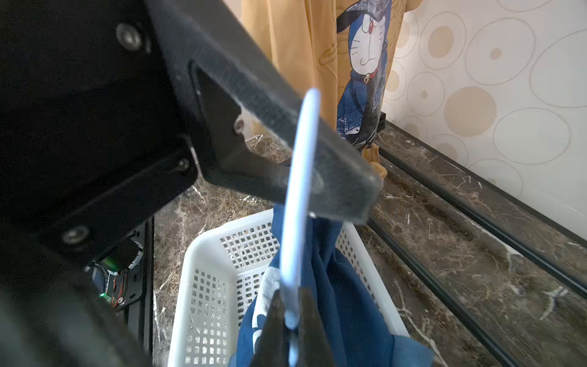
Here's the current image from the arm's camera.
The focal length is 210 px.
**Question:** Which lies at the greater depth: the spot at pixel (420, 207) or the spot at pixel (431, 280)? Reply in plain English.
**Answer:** My answer is the spot at pixel (420, 207).

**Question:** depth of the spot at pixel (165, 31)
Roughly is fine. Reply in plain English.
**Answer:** Somewhere near 60mm.

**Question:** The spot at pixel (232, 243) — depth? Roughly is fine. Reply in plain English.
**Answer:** Approximately 363mm.

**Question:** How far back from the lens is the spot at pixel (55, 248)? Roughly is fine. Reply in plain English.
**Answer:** The spot at pixel (55, 248) sits about 60mm away.

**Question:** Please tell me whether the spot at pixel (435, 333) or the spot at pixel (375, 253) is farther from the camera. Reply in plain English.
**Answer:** Farther: the spot at pixel (375, 253)

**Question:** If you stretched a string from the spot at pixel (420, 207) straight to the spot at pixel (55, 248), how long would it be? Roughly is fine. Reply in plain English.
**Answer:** I get 504mm.

